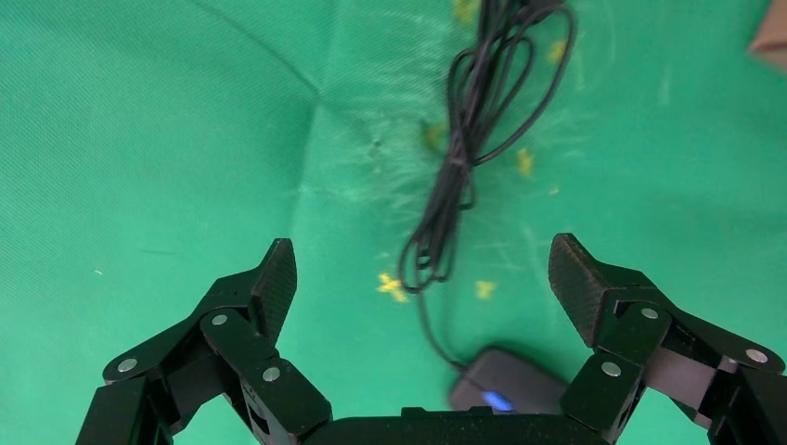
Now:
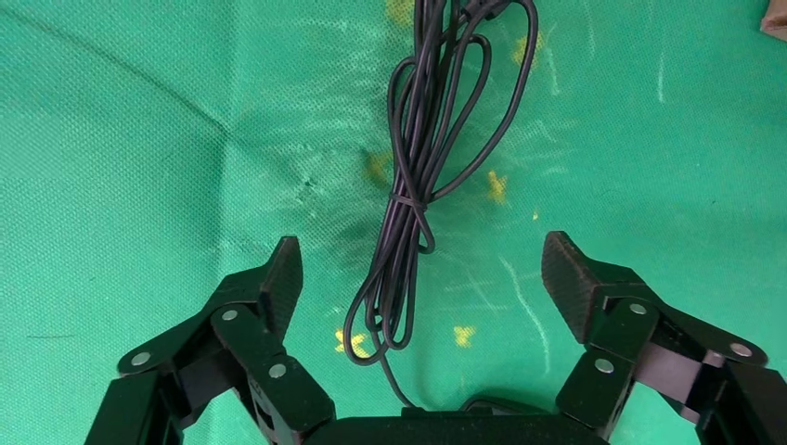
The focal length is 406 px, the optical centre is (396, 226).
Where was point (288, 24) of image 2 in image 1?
[378, 14]
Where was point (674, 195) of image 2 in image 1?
[670, 185]
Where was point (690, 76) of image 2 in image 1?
[691, 85]
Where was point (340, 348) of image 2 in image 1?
[383, 288]
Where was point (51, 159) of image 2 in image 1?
[185, 105]
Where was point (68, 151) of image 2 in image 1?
[198, 99]
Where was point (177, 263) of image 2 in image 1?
[265, 201]
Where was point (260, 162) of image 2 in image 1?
[342, 123]
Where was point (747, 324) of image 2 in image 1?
[725, 309]
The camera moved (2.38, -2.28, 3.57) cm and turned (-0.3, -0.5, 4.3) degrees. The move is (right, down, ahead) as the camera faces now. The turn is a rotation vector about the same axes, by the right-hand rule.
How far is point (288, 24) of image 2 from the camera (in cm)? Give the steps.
Same point in image 1: (378, 14)
Lens distortion: small
Without the rotation = (378, 14) rotated by (0.3, 0.5, -4.3) degrees = (366, 13)
Shift in x = 366 - 288 = 78 px
Pixels from centre = 366 - 396 = -30 px
Depth = (focal length * move right - pixels from centre * move ahead) / shift = (406 * 2.38 - (-30) * 3.57) / 78 = (966.28 - (-107.1)) / 78 = 1073.38 / 78 = 13.8 cm
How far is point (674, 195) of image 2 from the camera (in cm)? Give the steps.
Same point in image 1: (670, 185)
Lens distortion: small
Without the rotation = (670, 185) rotated by (0.3, 0.5, -4.3) degrees = (671, 162)
Shift in y = 162 - 195 = -33 px
Pixels from centre = 162 - 226 = -64 px
Depth = (focal length * move down - pixels from centre * move ahead) / shift = (406 * (-2.28) - (-64) * 3.57) / (-33) = (-925.68 - (-228.48)) / (-33) = -697.2 / (-33) = 21.1 cm
